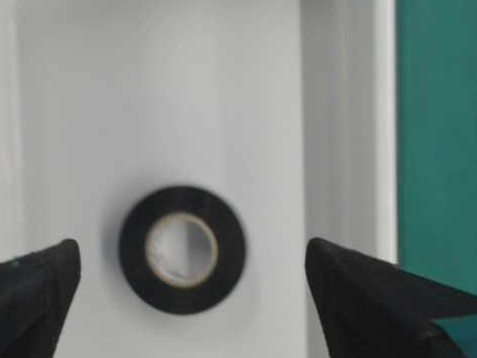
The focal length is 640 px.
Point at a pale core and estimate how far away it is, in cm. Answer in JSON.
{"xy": [181, 249], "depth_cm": 33.8}
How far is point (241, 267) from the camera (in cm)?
31.9
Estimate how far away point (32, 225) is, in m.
0.353
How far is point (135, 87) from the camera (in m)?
0.339
